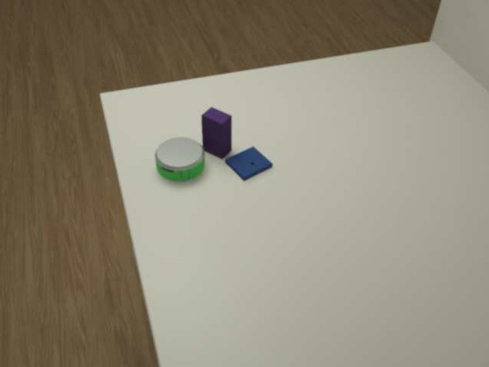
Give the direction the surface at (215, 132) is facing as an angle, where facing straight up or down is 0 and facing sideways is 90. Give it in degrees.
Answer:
90 deg.
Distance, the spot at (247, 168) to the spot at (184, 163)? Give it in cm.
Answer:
11.0 centimetres.
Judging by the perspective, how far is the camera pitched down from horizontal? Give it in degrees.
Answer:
45 deg.
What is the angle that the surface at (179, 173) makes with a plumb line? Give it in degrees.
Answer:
1 deg.
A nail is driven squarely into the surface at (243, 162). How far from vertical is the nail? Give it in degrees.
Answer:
0 deg.
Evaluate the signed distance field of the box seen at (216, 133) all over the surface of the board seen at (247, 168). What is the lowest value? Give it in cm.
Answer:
0.9 centimetres.
